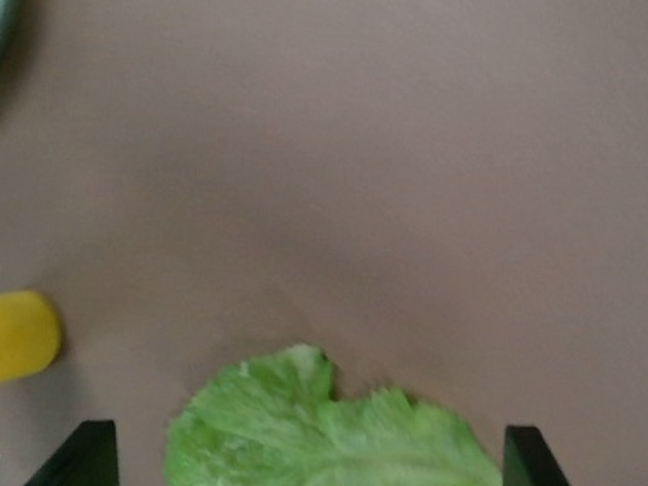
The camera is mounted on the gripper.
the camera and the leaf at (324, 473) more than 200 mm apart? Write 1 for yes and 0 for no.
1
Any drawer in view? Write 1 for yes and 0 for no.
0
